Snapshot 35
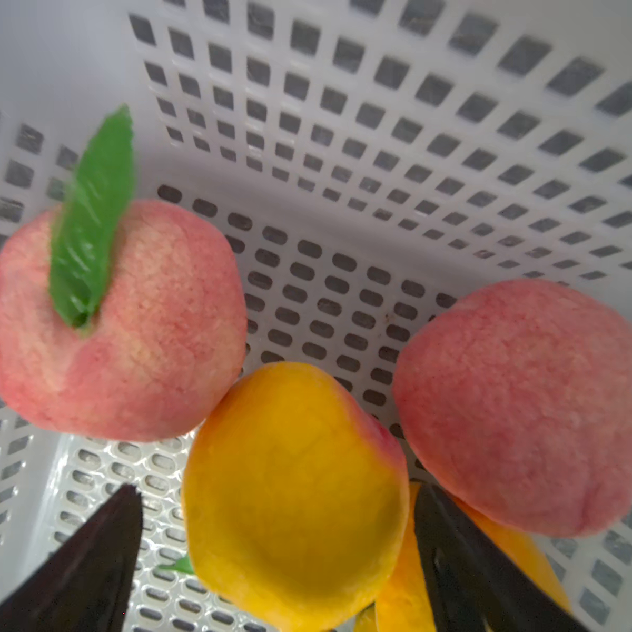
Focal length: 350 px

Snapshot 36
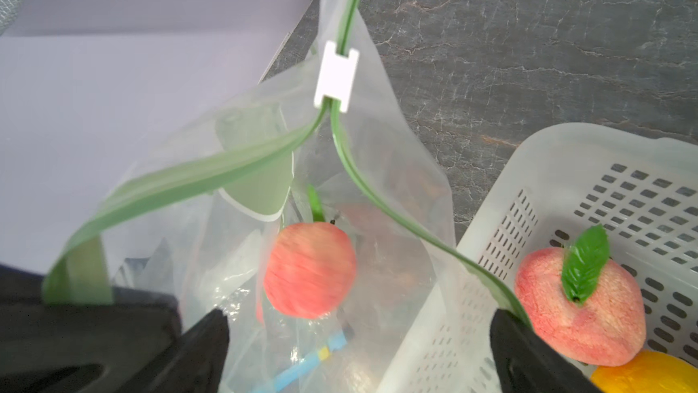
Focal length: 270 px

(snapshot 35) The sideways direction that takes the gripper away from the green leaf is right.
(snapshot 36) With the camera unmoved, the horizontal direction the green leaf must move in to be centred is left.
